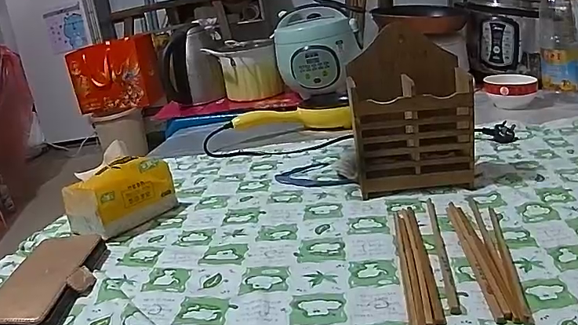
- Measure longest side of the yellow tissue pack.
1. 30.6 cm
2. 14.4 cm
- 2
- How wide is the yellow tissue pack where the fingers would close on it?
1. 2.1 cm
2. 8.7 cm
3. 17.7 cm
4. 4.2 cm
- 2
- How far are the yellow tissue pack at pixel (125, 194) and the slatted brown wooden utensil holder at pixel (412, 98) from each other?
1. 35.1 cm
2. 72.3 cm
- 1
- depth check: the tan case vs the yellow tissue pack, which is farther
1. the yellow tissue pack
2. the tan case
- 1
